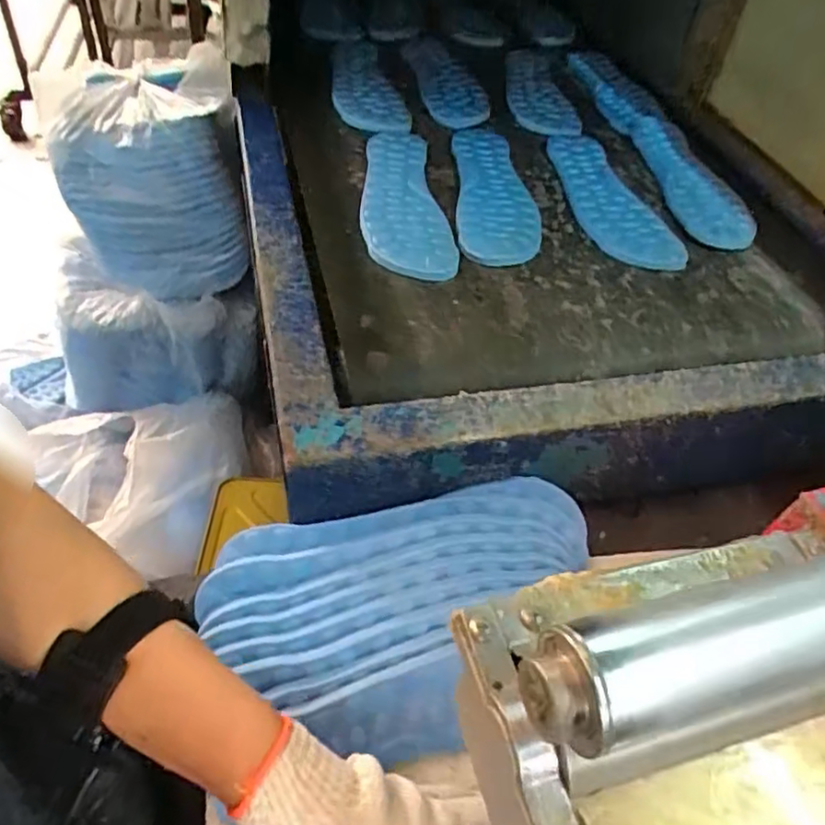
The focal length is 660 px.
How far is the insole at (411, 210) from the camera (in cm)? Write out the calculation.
Edges: (379, 132), (425, 281)
True size ≈ 15.3 cm
Size in the image = √((425 − 379)² + (281 − 132)²) = 156 px
Distance = focal length × true size / size in the image = 660 × 15.3 / 156 = 64.7 cm
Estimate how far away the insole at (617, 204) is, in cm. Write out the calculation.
Edges: (553, 136), (668, 272)
True size ≈ 19.3 cm
Size in the image = √((668 − 553)² + (272 − 136)²) = 178 px
Distance = focal length × true size / size in the image = 660 × 19.3 / 178 = 71.6 cm
